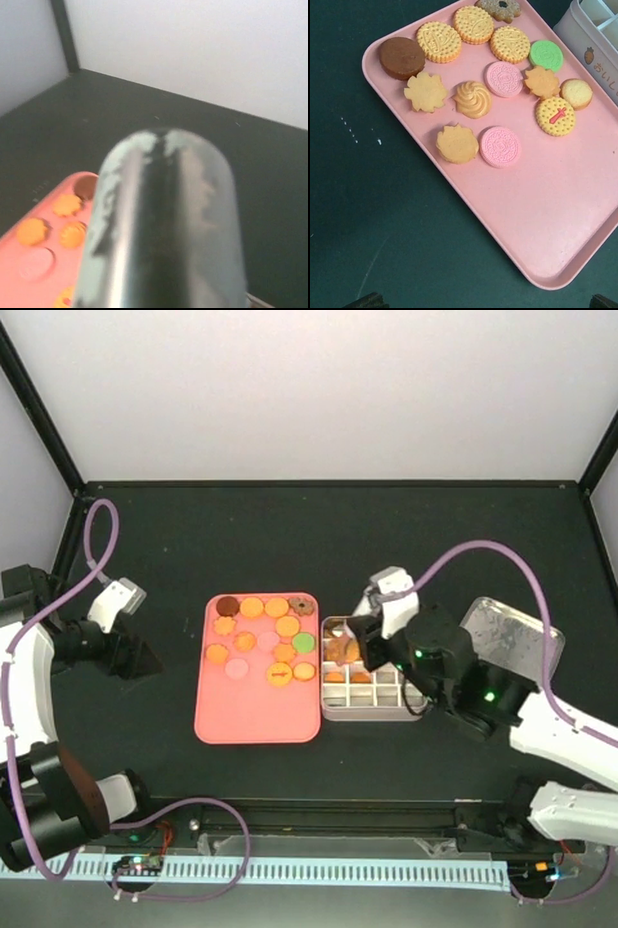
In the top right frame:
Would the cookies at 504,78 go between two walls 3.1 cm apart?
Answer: no
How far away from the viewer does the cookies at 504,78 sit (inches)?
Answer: 12.3
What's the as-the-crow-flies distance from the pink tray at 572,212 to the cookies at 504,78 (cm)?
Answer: 16.3
